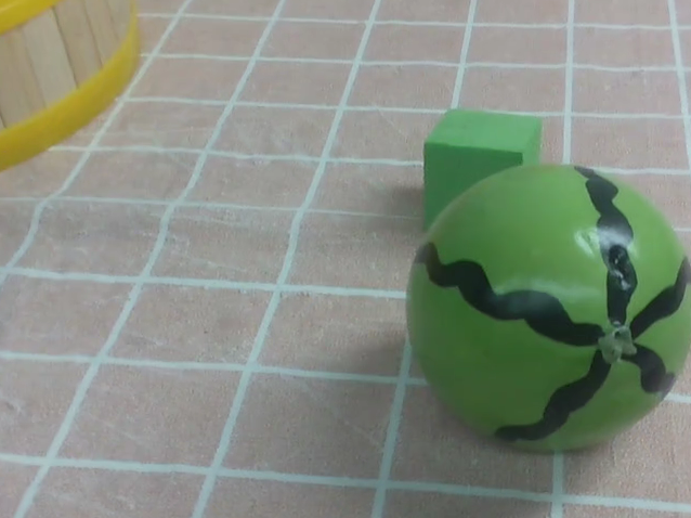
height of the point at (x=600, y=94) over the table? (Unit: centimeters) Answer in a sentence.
It's 0.0 cm up.

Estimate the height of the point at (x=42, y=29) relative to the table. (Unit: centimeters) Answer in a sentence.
Its height is 4.6 cm.

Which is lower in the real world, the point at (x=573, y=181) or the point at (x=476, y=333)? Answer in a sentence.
The point at (x=476, y=333) is lower.

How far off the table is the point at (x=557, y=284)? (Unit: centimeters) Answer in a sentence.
It's 6.5 cm up.

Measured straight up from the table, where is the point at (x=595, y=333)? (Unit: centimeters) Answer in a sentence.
It's 5.6 cm up.

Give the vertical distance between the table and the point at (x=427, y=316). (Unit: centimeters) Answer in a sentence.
Its height is 4.5 cm.

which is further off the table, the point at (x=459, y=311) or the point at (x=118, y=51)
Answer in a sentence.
The point at (x=459, y=311) is higher.

